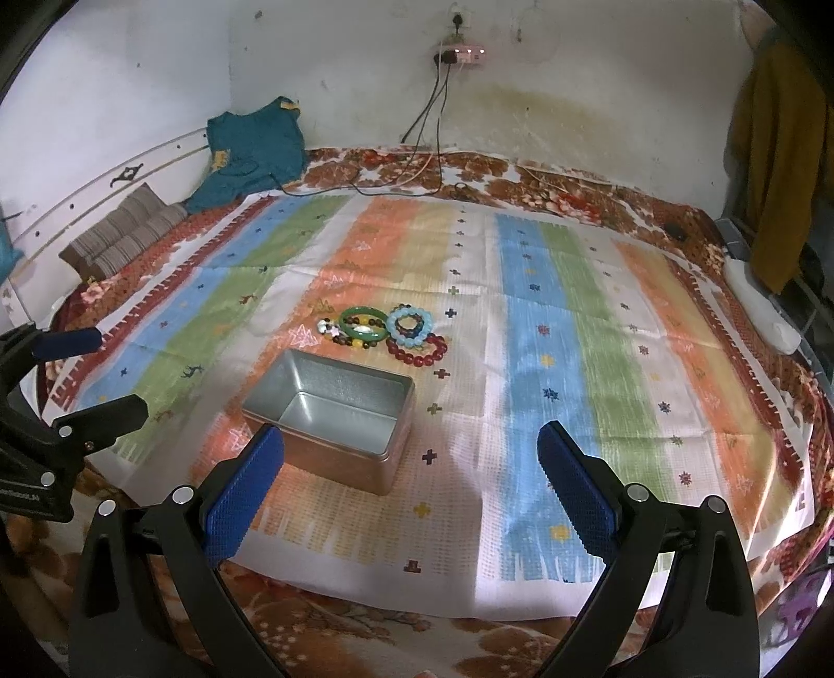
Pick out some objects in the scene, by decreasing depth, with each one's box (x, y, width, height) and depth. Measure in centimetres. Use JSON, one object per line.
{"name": "multicolored bead bracelet", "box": [338, 307, 51, 36], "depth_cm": 43.6}
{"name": "green bangle", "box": [338, 306, 50, 36], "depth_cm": 42.2}
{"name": "multicolored bead bracelet", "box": [386, 305, 47, 43], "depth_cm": 42.0}
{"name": "red bead bracelet", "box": [386, 333, 62, 34], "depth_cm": 41.5}
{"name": "rectangular metal tin", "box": [242, 349, 173, 146], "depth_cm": 32.6}

